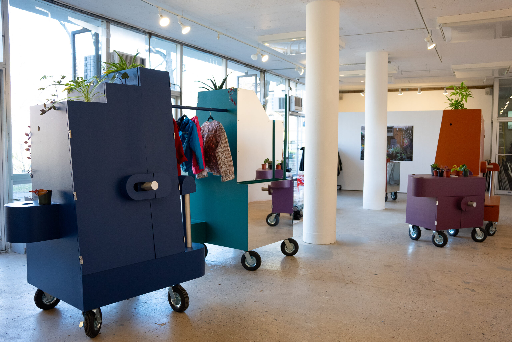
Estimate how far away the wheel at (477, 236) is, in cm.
602.6
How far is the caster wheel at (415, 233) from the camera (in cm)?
612.8
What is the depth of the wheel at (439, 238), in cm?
561.2
